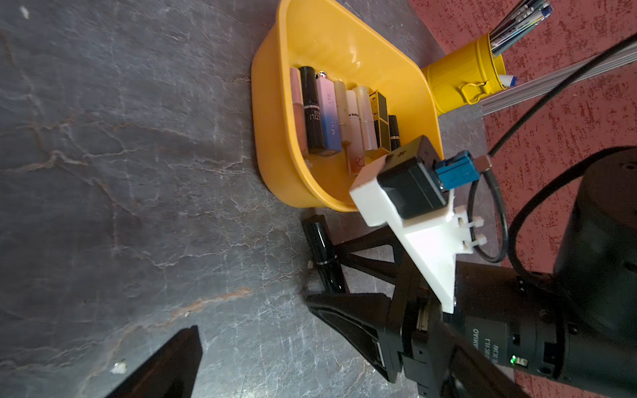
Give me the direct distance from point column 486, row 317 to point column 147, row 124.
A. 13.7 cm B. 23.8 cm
B. 23.8 cm
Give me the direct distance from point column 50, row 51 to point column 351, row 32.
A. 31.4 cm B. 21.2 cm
B. 21.2 cm
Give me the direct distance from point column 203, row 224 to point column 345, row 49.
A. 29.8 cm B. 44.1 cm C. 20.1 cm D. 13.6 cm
C. 20.1 cm
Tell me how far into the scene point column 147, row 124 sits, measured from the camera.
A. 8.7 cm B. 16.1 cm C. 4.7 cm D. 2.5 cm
B. 16.1 cm
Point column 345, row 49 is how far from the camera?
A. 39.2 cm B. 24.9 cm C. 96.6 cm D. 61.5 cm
B. 24.9 cm
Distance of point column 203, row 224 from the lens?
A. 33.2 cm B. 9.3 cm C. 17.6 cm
C. 17.6 cm
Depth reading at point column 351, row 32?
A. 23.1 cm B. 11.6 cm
A. 23.1 cm
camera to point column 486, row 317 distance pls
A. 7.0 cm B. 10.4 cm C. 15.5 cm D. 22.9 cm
C. 15.5 cm
